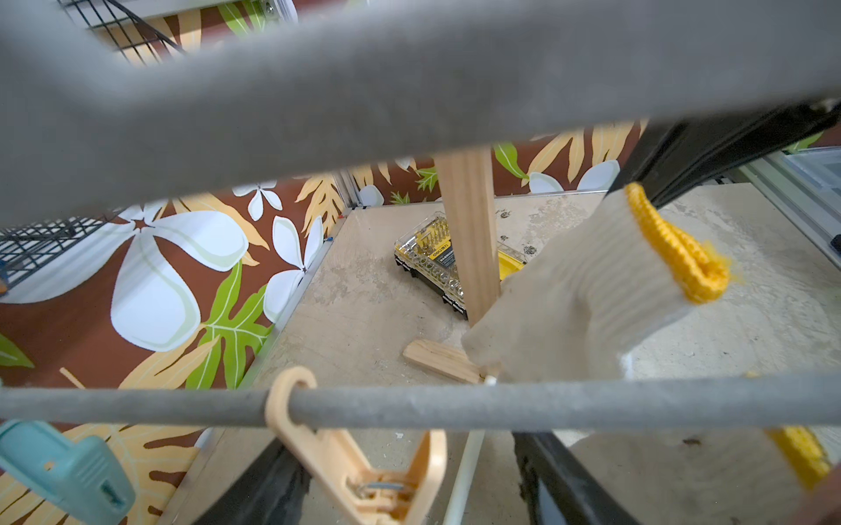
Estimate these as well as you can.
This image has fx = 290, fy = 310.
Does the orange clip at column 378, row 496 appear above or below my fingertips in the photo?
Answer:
Below
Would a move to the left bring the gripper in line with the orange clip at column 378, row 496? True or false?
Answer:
True
